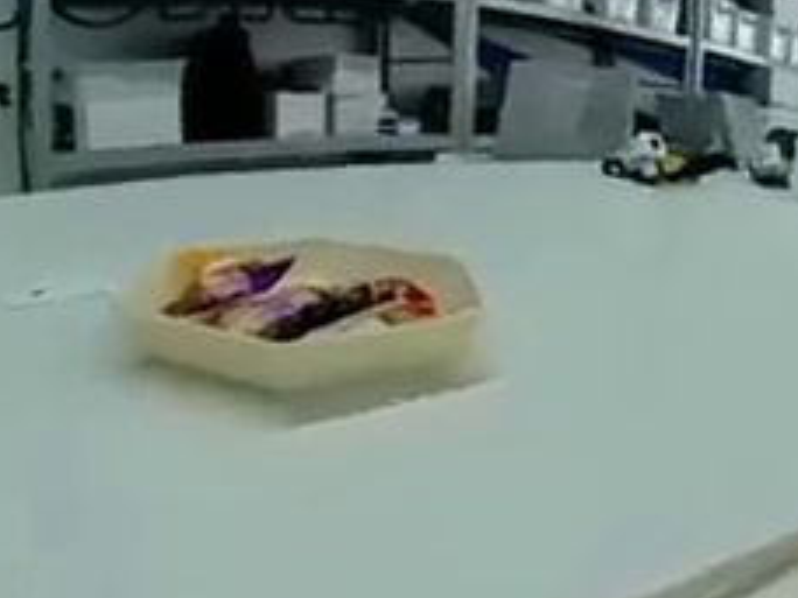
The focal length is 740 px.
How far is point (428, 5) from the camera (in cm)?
265.9
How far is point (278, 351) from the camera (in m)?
0.327
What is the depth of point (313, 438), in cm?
30.9
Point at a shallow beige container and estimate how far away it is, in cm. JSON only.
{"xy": [288, 365], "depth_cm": 32.9}
